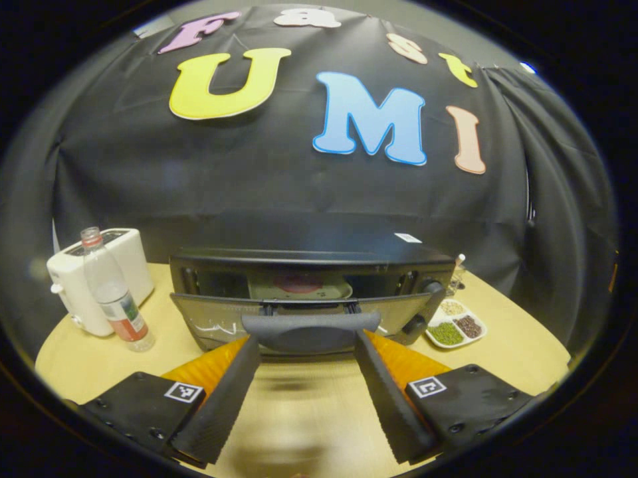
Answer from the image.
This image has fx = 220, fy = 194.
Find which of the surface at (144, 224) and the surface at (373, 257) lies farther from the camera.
The farther one is the surface at (144, 224).
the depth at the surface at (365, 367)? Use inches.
4.3 inches from the camera.
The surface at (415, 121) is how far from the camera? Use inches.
Depth: 21.0 inches.
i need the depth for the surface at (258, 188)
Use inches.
I'd estimate 20.1 inches.
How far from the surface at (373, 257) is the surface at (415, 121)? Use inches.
Around 23.6 inches, point to point.
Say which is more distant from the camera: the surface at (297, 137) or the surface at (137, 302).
That's the surface at (297, 137).
